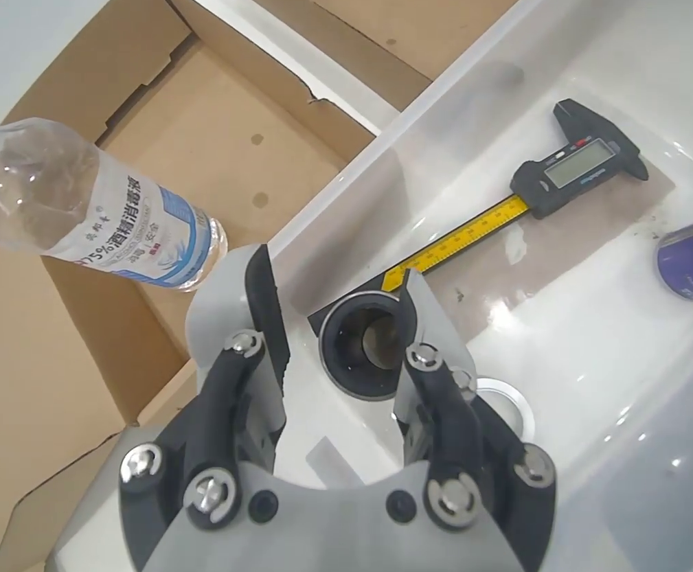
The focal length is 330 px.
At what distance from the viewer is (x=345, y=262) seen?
0.716 ft

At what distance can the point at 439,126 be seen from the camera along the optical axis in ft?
0.522

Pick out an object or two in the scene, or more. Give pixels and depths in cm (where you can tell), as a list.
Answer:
- caliper [544,185]: 19.9 cm
- silver ring [503,402]
- bottle [70,199]: 14.0 cm
- metal sleeve [361,350]

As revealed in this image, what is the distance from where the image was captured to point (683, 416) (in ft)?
0.580

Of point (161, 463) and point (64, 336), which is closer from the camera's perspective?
point (161, 463)

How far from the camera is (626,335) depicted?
191mm

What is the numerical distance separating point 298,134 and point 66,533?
0.389 metres

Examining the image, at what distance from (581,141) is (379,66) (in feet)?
0.442

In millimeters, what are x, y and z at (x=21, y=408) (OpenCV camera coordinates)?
(-259, 99, 240)

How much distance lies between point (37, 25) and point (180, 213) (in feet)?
7.604

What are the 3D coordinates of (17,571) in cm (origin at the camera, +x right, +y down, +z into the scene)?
(-24.3, 21.3, 20.9)

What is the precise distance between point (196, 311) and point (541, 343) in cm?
19.2

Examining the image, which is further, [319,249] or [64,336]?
[64,336]

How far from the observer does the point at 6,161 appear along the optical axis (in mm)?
122

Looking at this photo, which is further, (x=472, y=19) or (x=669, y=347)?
(x=472, y=19)

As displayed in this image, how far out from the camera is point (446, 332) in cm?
10.7

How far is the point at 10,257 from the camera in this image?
0.809 ft

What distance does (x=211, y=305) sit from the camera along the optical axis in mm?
107
